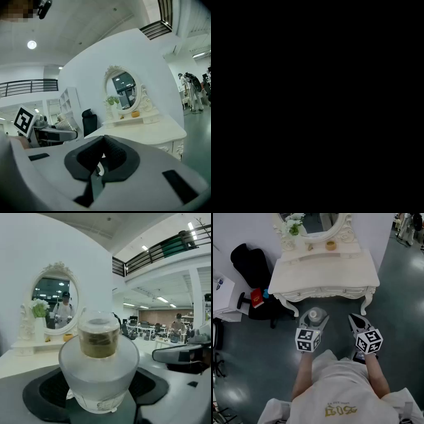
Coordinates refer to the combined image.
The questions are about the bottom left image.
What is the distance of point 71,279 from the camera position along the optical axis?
0.709 meters

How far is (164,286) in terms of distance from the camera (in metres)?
2.967

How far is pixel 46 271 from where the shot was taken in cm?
55.2

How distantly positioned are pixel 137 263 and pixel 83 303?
3255 mm

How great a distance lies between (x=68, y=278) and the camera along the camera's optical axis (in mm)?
707

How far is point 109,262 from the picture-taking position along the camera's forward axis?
101.0 cm

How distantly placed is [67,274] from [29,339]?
705mm

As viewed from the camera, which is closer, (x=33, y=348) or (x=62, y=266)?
(x=33, y=348)

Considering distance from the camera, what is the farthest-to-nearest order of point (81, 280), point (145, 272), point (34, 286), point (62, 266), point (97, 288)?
1. point (145, 272)
2. point (97, 288)
3. point (81, 280)
4. point (62, 266)
5. point (34, 286)

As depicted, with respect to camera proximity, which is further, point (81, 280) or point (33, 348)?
point (81, 280)

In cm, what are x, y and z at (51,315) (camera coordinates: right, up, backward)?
(-51.5, 4.0, -65.5)

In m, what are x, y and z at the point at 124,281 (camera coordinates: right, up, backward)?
(0.808, 1.564, -3.150)

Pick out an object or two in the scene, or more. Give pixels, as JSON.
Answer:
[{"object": "small frosted white bottle", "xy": [98, 372]}]

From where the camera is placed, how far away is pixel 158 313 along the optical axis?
5379 mm

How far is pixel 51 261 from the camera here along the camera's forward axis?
57.0 cm

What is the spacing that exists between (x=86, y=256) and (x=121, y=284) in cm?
252.9

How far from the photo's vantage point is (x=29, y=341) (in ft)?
1.563

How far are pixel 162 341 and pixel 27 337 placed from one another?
9.521ft
